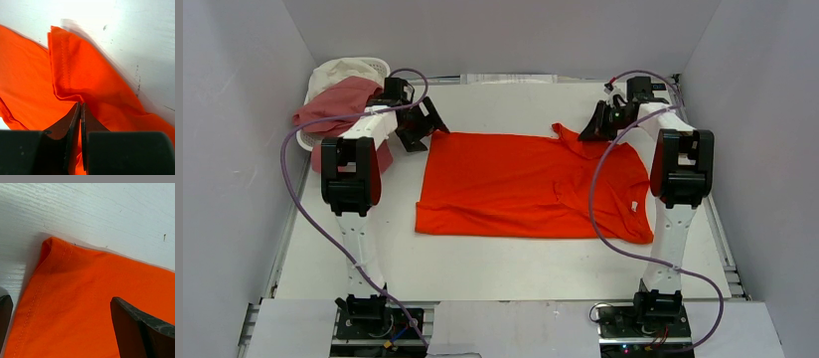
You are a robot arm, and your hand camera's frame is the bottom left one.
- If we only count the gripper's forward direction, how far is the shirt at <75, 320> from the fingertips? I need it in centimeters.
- 1.3 cm
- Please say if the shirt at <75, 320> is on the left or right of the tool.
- right
